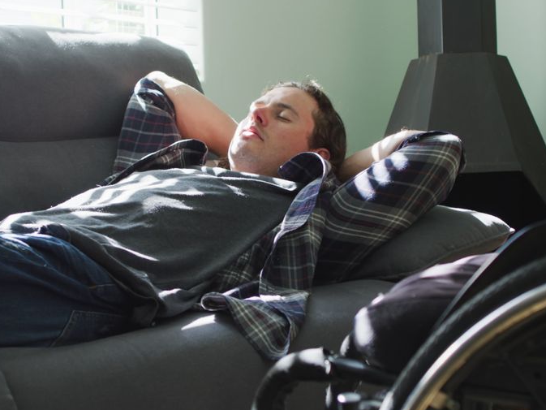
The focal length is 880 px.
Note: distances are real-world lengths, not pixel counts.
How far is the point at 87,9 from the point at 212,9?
18.4 inches

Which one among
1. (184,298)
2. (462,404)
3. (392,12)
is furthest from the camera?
(392,12)

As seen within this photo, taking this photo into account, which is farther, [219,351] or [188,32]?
[188,32]

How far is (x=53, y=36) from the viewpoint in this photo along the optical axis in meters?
2.03

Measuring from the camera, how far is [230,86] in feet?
10.9

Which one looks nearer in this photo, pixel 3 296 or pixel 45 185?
pixel 3 296

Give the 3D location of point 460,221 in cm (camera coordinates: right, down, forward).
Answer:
(36, 3, 167)

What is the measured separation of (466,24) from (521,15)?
0.83 meters

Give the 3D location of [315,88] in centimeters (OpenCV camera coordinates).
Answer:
(10, -27, 200)

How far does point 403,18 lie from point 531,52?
1.96ft

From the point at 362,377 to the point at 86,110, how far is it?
4.51 feet

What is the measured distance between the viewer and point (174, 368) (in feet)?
3.89

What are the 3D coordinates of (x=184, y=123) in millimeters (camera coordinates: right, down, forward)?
(-206, -191, 2043)

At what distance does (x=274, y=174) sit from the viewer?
1.85 meters

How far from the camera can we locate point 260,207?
1.65 meters

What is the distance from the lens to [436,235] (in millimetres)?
1606

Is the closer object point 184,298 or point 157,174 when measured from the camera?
point 184,298

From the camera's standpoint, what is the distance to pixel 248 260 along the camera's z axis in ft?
5.14

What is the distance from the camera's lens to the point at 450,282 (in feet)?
2.48

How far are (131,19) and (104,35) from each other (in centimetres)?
101

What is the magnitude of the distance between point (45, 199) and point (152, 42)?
0.57 metres

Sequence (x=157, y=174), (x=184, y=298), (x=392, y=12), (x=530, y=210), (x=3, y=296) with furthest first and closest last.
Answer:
(x=392, y=12) > (x=530, y=210) > (x=157, y=174) > (x=184, y=298) > (x=3, y=296)

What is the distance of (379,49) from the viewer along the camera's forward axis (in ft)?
12.7
